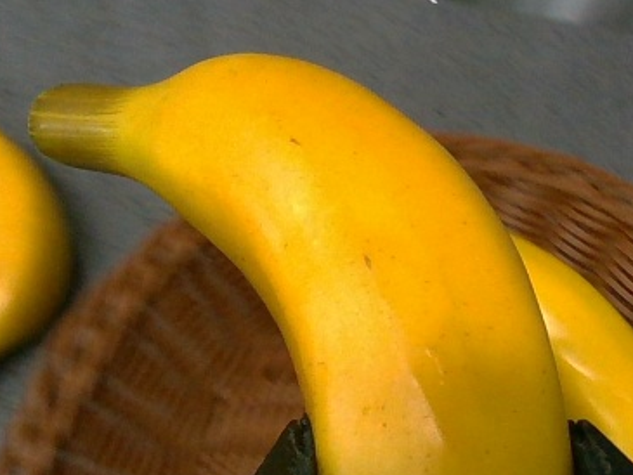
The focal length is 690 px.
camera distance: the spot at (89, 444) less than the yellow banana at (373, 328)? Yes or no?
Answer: No.
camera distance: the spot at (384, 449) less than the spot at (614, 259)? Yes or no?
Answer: Yes.
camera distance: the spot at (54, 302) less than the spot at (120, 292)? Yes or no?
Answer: No.
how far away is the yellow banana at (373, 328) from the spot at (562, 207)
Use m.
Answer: 0.208
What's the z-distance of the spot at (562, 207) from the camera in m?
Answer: 0.273
